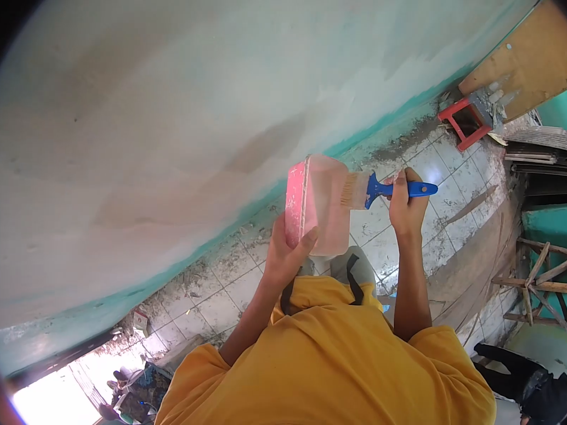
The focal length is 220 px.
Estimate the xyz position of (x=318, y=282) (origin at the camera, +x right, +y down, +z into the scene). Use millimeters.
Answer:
(89, 180, 540)

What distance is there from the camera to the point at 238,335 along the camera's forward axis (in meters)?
0.343

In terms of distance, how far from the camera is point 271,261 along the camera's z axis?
1.187 feet

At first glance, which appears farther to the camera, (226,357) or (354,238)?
(354,238)

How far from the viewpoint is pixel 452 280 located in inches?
46.50

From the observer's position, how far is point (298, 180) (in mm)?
398

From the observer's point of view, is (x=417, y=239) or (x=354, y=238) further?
(x=354, y=238)

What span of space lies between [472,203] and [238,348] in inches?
69.83

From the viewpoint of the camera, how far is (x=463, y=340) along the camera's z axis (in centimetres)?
114.9

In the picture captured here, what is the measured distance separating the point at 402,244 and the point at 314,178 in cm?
23.0

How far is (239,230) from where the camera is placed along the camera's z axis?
1396 mm

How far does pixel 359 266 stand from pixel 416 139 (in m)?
1.176

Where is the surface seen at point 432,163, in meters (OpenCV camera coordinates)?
(1.041, -0.360, 1.249)

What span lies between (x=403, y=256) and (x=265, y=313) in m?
0.259

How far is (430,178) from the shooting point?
1.252 m

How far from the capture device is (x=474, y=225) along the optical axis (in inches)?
46.19

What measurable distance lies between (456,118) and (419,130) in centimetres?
46.4

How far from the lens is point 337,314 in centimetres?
32.5

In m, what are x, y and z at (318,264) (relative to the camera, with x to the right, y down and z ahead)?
(0.211, 0.320, 1.306)

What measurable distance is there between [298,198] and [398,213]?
174mm
